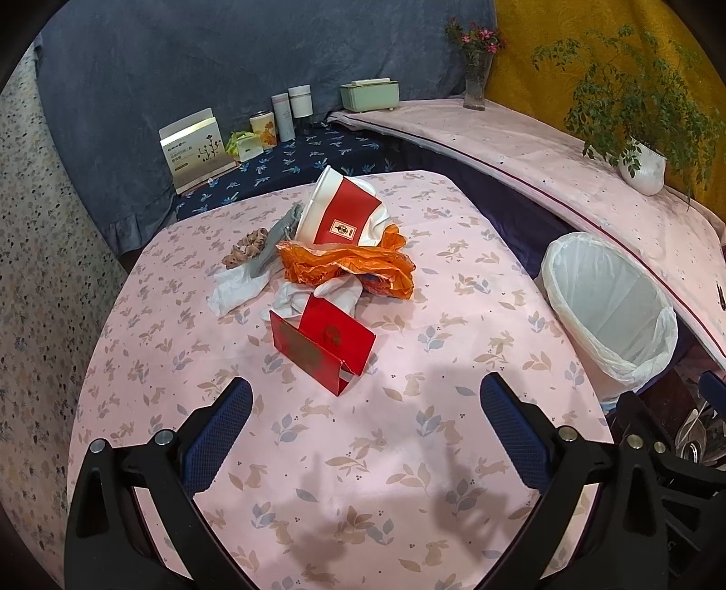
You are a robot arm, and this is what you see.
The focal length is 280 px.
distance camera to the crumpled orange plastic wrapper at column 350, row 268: 23 cm
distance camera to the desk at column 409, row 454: 20 cm
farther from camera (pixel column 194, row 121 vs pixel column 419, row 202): Pixel column 194, row 121
